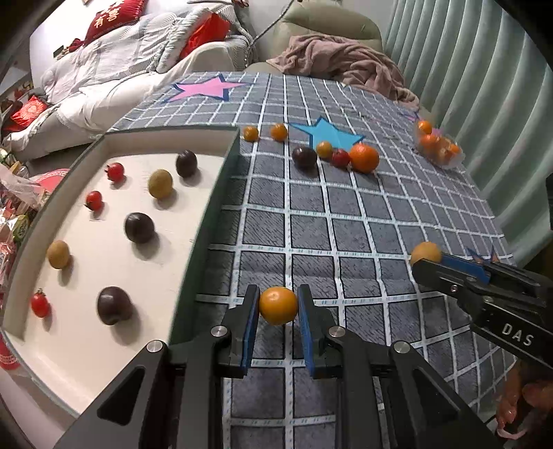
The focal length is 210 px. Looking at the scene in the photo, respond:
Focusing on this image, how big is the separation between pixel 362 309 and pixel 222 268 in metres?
0.111

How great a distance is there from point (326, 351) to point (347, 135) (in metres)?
0.325

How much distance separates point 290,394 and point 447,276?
0.129 meters

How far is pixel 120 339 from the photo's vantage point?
107 mm

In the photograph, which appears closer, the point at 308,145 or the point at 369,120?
the point at 308,145

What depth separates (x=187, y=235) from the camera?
16.3 cm

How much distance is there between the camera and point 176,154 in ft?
0.734

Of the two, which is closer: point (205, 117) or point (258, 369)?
point (258, 369)

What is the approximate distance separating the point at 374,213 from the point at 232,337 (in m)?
0.188

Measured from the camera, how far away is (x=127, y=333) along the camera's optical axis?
111 millimetres

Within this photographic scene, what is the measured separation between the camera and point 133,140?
213mm

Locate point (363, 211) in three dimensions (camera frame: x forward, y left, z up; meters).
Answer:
(0.208, -0.088, 0.026)

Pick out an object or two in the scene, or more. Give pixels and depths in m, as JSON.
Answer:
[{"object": "small orange fruit", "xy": [278, 305], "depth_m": 0.108}, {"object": "dark plum", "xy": [304, 157], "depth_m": 0.222}, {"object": "tray wall", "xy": [204, 225], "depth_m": 0.141}, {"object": "red tomato", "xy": [340, 157], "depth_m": 0.233}, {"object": "white-floored tray", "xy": [103, 262], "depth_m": 0.136}]

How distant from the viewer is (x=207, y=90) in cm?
37.8

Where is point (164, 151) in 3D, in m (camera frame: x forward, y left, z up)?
(0.224, 0.143, 0.106)

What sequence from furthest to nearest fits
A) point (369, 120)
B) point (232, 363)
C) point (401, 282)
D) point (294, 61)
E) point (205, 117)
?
point (294, 61), point (369, 120), point (205, 117), point (401, 282), point (232, 363)

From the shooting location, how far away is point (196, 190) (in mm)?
193

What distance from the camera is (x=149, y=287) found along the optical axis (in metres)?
0.134
